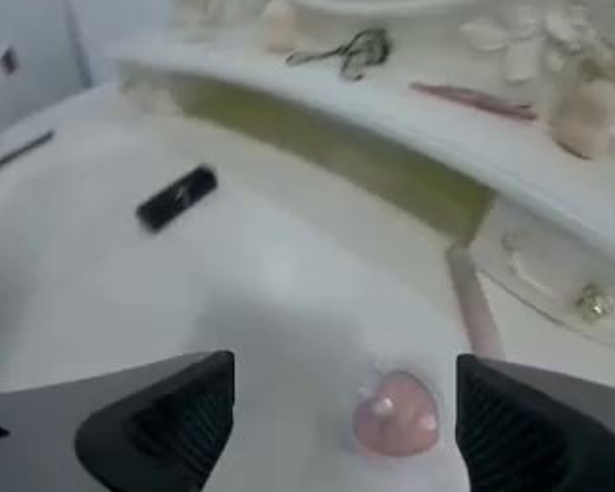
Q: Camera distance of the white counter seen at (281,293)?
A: 18.8 centimeters.
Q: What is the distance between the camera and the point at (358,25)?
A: 23.0 centimeters.
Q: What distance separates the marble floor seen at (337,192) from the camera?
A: I can't spot any marble floor.
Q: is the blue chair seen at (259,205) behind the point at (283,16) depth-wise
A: This image doesn't seem to have a blue chair in it.
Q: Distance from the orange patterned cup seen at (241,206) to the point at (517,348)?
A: I don't see an orange patterned cup.
